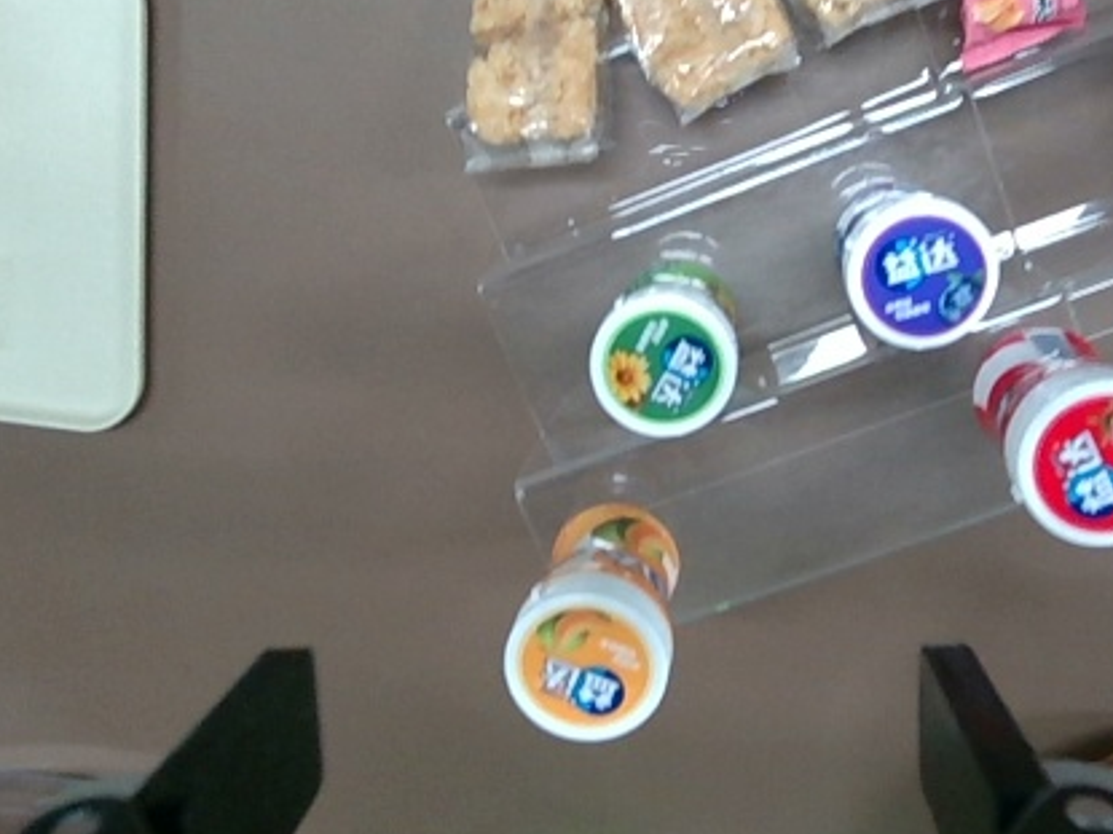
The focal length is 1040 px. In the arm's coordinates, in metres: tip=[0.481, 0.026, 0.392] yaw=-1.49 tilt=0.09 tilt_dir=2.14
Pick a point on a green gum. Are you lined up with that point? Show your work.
Green gum: at (663, 355)
Where the gripper would land: (719, 340)
Offset right in the image ~ -0.021 m
Offset up in the image ~ -0.006 m
Image right, in the arm's axes = (cos(yaw), sin(yaw)) = (cos(-1.49), sin(-1.49)) = (0.081, -0.997)
Image up, in the arm's axes = (-sin(yaw), cos(yaw)) = (0.997, 0.081)
Move = offset right * image right + offset up * image up = -0.021 * (0.081, -0.997) + (-0.006) * (0.997, 0.081) = (-0.008, 0.020) m
New position = tip + move = (0.481, 0.026) + (-0.008, 0.020) = (0.473, 0.046) m
Length of the move = sqrt((-0.008)**2 + 0.020**2) = 0.022 m
Lined up (within 0.02 m)? 0.022 >= 0.02, so no
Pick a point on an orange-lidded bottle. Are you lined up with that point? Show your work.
Orange-lidded bottle: at (594, 642)
Where the gripper would land: (719, 340)
Offset right in the image ~ -0.038 m
Offset up in the image ~ -0.087 m
Image right, in the arm's axes = (cos(yaw), sin(yaw)) = (cos(-1.49), sin(-1.49)) = (0.081, -0.997)
Image up, in the arm's axes = (-sin(yaw), cos(yaw)) = (0.997, 0.081)
Move = offset right * image right + offset up * image up = -0.038 * (0.081, -0.997) + (-0.087) * (0.997, 0.081) = (-0.090, 0.031) m
New position = tip + move = (0.481, 0.026) + (-0.090, 0.031) = (0.391, 0.057) m
Length of the move = sqrt((-0.090)**2 + 0.031**2) = 0.095 m
Lined up (within 0.02 m)? 0.095 >= 0.02, so no
